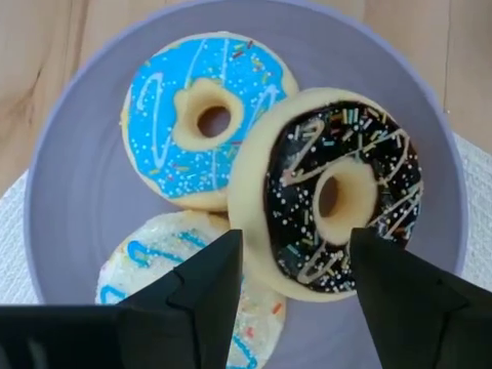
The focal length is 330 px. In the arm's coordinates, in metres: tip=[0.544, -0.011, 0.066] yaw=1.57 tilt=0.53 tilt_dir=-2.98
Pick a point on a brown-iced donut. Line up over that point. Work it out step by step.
Brown-iced donut: pixel (333, 195)
Going straight down, the gripper lands at: (299, 245)
Offset right in the picture ≈ 0.013 m
Offset up in the picture ≈ 0.019 m
Picture right, in the arm's axes = (cos(yaw), sin(yaw)) = (cos(1.57), sin(1.57)) = (0.001, 1.000)
Picture up, in the arm's axes = (-sin(yaw), cos(yaw)) = (-1.000, 0.001)
Move = offset right · picture right + offset up · picture up = 0.013 · (0.001, 1.000) + 0.019 · (-1.000, 0.001) = (-0.019, 0.013) m
Goal = tip + move = (0.544, -0.011) + (-0.019, 0.013) = (0.525, 0.002) m
Distance to move = √((-0.019)² + 0.013²) = 0.023 m
Lined up before the move (within 0.02 m)? 0.023 ≥ 0.02, so no
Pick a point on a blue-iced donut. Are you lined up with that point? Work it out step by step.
Blue-iced donut: pixel (203, 117)
Going straight down, the gripper lands at: (299, 245)
Offset right in the picture ≈ -0.045 m
Offset up in the picture ≈ 0.061 m
Picture right, in the arm's axes = (cos(yaw), sin(yaw)) = (cos(1.57), sin(1.57)) = (0.001, 1.000)
Picture up, in the arm's axes = (-sin(yaw), cos(yaw)) = (-1.000, 0.001)
Move = offset right · picture right + offset up · picture up = -0.045 · (0.001, 1.000) + 0.061 · (-1.000, 0.001) = (-0.061, -0.045) m
Goal = tip + move = (0.544, -0.011) + (-0.061, -0.045) = (0.483, -0.056) m
Distance to move = √((-0.061)² + (-0.045)²) = 0.076 m
Lined up (within 0.02 m)? 0.076 ≥ 0.02, so no
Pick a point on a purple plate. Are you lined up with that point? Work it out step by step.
Purple plate: pixel (72, 195)
Going straight down, the gripper lands at: (299, 245)
Offset right in the picture ≈ -0.111 m
Offset up in the picture ≈ 0.025 m
Picture right, in the arm's axes = (cos(yaw), sin(yaw)) = (cos(1.57), sin(1.57)) = (0.001, 1.000)
Picture up, in the arm's axes = (-sin(yaw), cos(yaw)) = (-1.000, 0.001)
Move = offset right · picture right + offset up · picture up = -0.111 · (0.001, 1.000) + 0.025 · (-1.000, 0.001) = (-0.025, -0.111) m
Goal = tip + move = (0.544, -0.011) + (-0.025, -0.111) = (0.519, -0.122) m
Distance to move = √((-0.025)² + (-0.111)²) = 0.114 m
Lined up (within 0.02 m)? 0.114 ≥ 0.02, so no
